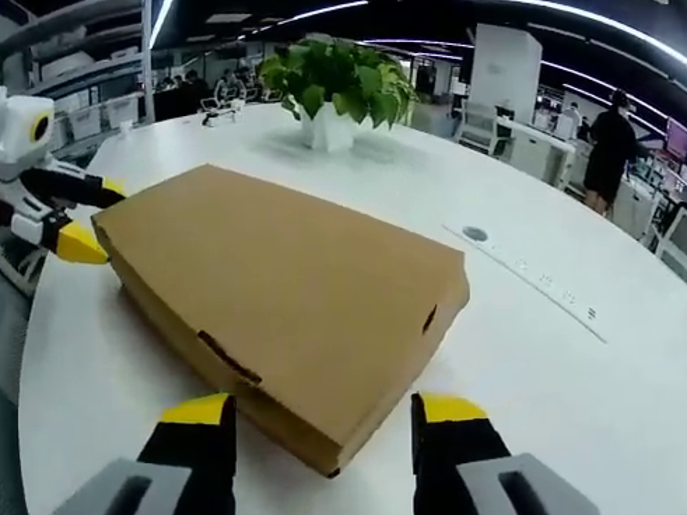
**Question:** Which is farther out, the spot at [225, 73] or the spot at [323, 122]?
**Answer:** the spot at [225, 73]

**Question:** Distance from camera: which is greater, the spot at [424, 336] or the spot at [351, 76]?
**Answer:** the spot at [351, 76]

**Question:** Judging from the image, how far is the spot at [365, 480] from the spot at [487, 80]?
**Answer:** 594.5 cm

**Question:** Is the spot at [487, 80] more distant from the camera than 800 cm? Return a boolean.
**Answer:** false

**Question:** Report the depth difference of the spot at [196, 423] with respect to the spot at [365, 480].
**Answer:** -6.9 cm

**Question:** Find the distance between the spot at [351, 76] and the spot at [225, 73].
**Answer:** 647.4 cm

